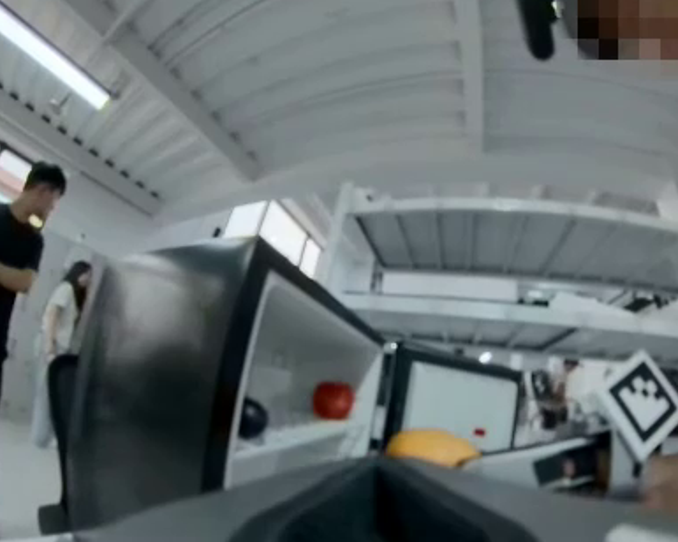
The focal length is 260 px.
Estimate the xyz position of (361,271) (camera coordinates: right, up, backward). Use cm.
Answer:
(48.7, -1.2, -573.1)

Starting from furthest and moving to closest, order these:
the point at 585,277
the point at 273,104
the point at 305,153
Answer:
the point at 305,153 → the point at 273,104 → the point at 585,277

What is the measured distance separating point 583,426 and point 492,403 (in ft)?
1.58

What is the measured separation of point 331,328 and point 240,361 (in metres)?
0.19

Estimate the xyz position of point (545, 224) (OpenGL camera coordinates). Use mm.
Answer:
(803, 220, -887)

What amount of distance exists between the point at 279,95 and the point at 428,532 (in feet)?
7.46

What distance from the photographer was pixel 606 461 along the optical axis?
97 millimetres

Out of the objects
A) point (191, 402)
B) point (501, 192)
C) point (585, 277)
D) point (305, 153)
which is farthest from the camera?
point (501, 192)

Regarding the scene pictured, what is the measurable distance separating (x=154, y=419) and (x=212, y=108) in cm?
245.8

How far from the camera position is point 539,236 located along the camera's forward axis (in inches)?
37.92

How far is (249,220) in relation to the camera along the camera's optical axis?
5.09 metres

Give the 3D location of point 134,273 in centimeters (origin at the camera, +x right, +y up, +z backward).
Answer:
(-24.7, 0.6, -29.0)

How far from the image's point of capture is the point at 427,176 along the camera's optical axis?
6.131 feet

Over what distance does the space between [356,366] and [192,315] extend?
0.38 meters

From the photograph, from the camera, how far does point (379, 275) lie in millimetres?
1618

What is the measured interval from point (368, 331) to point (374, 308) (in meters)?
0.46

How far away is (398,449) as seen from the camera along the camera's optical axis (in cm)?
17.8

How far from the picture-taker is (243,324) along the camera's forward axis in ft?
0.64

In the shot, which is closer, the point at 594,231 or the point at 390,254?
the point at 594,231

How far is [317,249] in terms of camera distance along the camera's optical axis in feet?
22.68

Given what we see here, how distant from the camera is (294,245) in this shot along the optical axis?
6226 mm

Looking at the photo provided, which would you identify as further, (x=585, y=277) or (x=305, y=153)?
(x=305, y=153)

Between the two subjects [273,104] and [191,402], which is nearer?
[191,402]
